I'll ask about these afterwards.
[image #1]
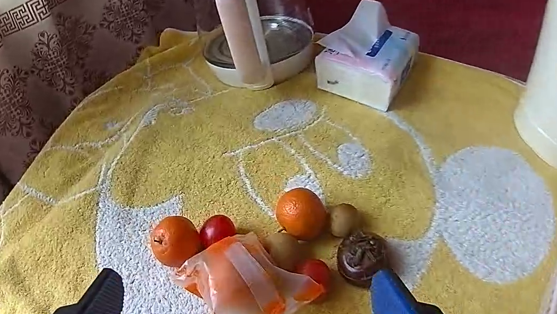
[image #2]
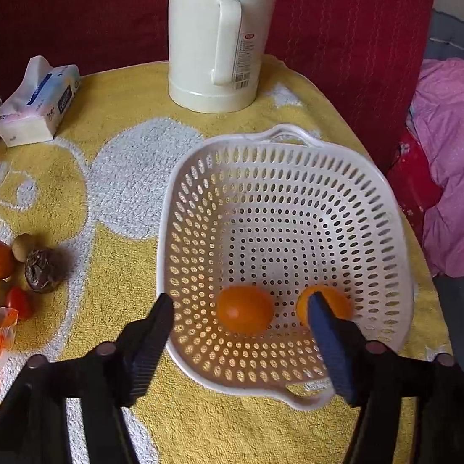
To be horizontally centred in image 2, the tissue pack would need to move right.
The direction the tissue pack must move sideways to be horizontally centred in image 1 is left.
